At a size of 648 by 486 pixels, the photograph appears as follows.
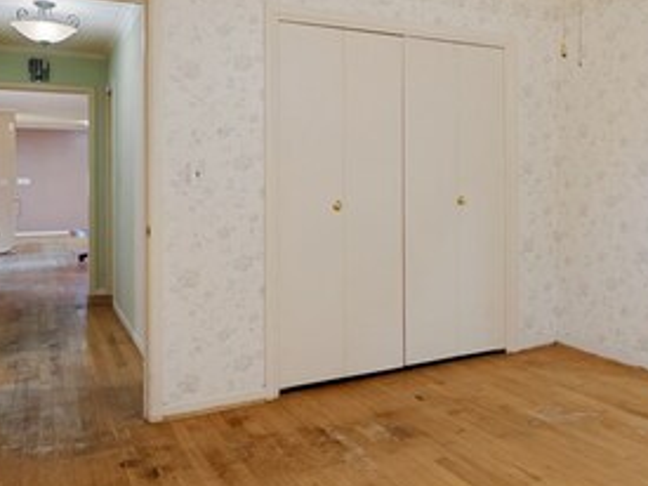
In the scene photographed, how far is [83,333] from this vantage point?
5944mm

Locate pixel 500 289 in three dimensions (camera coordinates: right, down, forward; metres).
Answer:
(1.20, 0.31, 4.38)

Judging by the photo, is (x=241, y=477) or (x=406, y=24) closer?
(x=241, y=477)

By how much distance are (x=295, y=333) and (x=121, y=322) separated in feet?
9.29

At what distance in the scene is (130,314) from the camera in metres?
5.84

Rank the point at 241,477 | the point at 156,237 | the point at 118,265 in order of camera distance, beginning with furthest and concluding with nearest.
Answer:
the point at 118,265, the point at 156,237, the point at 241,477

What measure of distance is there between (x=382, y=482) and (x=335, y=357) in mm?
1357

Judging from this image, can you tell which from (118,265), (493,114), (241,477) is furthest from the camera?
(118,265)

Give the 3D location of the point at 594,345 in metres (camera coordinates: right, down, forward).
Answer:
(1.78, 0.69, 4.18)

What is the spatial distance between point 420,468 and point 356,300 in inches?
55.2

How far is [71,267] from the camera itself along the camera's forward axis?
10.3m

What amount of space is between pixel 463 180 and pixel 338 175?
2.78 ft

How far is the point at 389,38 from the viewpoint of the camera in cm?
398

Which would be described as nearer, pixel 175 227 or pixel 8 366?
pixel 175 227

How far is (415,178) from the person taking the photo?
4126mm

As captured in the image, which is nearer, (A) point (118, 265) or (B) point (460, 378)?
(B) point (460, 378)

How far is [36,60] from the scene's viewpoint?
731 cm

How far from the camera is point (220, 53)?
3.65 metres

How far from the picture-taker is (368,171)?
402cm

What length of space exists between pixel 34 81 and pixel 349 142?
453cm

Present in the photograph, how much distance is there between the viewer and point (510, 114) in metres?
4.25

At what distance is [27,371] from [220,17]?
8.55 feet

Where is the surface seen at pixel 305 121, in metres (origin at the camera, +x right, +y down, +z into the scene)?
(-0.08, -0.69, 3.86)
